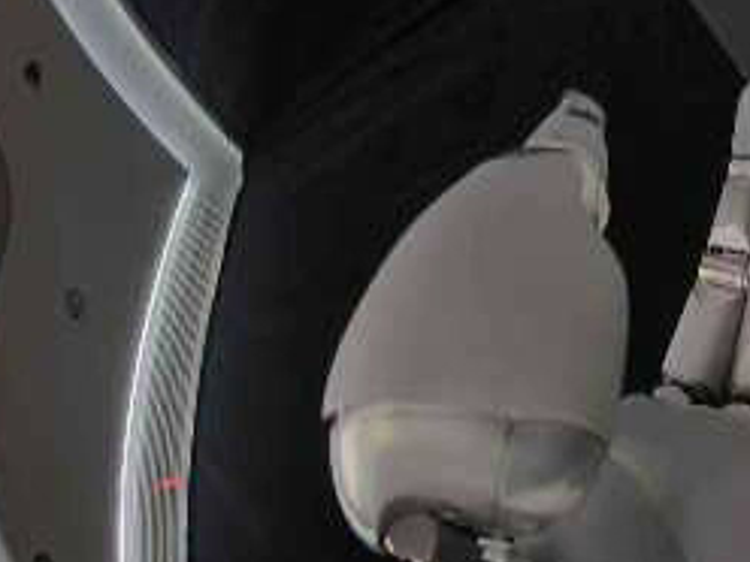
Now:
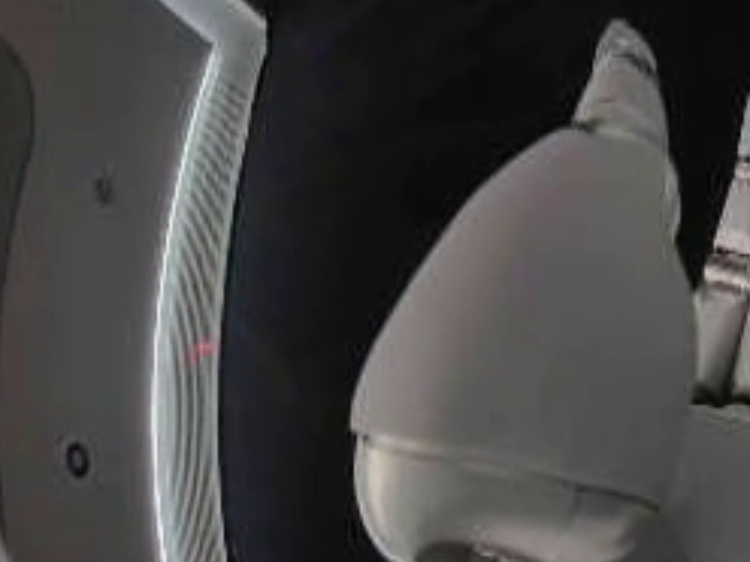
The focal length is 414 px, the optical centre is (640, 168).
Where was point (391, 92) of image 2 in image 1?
[369, 238]
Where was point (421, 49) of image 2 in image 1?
[399, 198]
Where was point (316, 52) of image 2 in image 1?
[293, 188]
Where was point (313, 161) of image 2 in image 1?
[288, 299]
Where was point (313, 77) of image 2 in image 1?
[290, 213]
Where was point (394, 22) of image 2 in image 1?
[372, 168]
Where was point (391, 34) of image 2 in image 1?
[369, 180]
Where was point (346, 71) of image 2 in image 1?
[323, 211]
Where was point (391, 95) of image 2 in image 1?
[369, 242]
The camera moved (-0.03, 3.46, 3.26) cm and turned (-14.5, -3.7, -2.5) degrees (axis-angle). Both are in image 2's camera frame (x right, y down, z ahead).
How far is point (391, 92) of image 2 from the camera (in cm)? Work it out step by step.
Same point in image 1: (369, 238)
Lens distortion: too large to triangulate
Estimated depth: about 99.1 cm
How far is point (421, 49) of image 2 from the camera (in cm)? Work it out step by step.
Same point in image 1: (399, 198)
Lens distortion: too large to triangulate
Estimated depth: about 100.1 cm
